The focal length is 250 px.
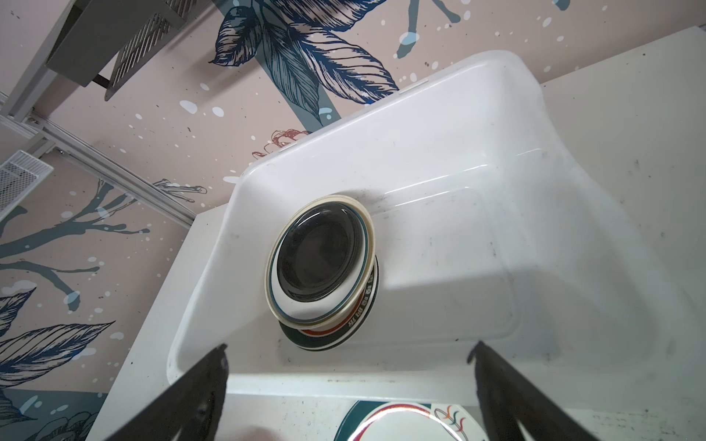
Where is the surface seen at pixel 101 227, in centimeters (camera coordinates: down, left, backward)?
(2.6, 65.5, -64.4)

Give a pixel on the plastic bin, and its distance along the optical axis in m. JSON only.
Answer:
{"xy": [458, 153], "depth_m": 0.365}

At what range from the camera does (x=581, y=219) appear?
160mm

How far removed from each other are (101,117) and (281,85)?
44.9 centimetres

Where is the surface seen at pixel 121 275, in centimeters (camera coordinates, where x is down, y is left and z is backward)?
(14.8, 61.8, -66.1)

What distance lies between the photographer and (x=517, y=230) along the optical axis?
303 millimetres

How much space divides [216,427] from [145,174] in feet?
2.745

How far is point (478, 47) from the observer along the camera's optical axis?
1.296 feet

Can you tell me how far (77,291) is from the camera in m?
0.586

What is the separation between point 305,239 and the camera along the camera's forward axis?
15.90 inches

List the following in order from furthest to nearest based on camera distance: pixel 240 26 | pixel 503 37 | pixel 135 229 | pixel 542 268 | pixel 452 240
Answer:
pixel 135 229 > pixel 240 26 > pixel 503 37 > pixel 452 240 > pixel 542 268

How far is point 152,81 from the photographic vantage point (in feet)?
1.618

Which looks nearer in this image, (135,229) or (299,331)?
(299,331)

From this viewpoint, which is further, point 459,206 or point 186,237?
point 186,237

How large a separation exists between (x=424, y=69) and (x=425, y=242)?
28.5 cm

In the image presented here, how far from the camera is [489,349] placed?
8.8cm

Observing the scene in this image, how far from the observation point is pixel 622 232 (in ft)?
0.461

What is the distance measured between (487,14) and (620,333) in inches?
16.28
